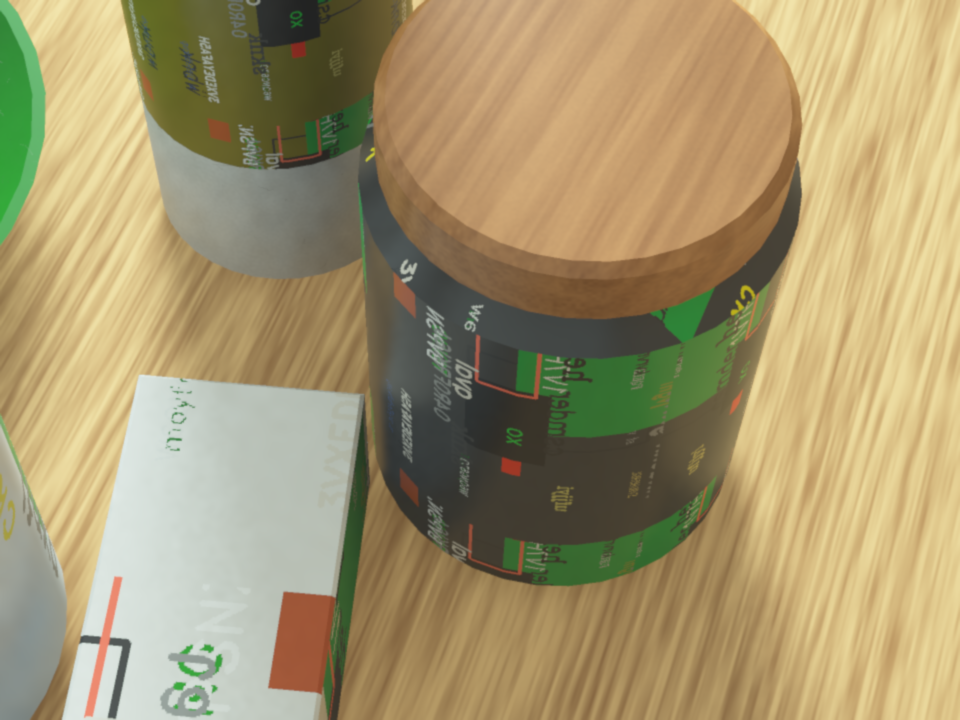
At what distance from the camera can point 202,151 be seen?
1.237ft

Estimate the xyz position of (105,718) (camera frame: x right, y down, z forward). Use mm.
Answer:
(-65, 63, 315)

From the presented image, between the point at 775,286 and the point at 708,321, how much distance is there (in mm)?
20

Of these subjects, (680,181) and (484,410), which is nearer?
(680,181)

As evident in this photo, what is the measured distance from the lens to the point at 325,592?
329 mm

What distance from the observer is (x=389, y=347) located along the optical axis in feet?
1.06

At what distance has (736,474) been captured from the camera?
0.39m

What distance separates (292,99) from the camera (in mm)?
359

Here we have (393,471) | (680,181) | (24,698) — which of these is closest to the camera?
(680,181)

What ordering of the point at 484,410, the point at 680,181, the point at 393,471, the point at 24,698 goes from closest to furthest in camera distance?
the point at 680,181 < the point at 484,410 < the point at 24,698 < the point at 393,471

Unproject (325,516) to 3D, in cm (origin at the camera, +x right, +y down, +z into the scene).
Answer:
(-2.9, 2.9, 33.7)

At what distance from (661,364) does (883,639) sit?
103mm

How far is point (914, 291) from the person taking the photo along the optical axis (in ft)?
1.35

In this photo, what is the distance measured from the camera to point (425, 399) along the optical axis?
1.061 feet

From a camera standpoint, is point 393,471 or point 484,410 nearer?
point 484,410

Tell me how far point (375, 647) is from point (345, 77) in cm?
11.5

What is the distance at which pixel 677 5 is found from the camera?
30.7cm

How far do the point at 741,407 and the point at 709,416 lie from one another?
20 mm

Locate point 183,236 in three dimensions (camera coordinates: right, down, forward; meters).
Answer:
(-0.068, -0.028, 0.415)

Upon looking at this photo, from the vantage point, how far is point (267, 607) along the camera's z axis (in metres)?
0.33

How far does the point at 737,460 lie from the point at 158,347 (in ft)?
0.42

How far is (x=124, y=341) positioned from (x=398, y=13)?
0.322 feet
